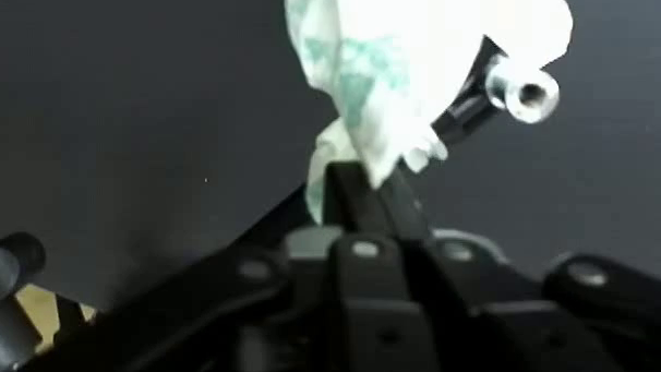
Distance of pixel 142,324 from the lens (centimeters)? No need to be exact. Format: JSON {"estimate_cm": 11}
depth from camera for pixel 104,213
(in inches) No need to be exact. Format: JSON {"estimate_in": 21}
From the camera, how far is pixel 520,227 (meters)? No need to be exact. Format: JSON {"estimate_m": 0.51}
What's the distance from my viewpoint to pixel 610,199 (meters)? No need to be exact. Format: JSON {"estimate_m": 0.50}
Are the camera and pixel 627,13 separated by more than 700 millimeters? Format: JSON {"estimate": false}
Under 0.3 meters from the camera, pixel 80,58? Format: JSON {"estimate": false}
